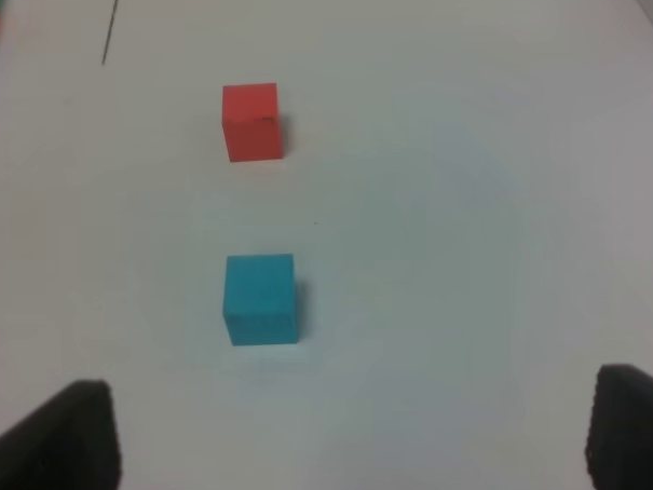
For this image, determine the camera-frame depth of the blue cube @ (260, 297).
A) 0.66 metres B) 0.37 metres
B
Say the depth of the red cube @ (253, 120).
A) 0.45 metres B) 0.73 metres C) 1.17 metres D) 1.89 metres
A
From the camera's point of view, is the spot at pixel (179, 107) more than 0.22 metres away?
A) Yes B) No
A
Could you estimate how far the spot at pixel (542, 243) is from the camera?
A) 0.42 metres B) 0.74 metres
A
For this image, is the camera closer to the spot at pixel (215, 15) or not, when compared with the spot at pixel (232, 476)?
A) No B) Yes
A
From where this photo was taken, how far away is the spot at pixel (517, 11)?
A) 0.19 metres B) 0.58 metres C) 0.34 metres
B
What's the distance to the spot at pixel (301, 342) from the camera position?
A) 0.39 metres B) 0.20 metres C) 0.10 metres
A
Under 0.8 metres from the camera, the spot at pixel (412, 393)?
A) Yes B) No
A
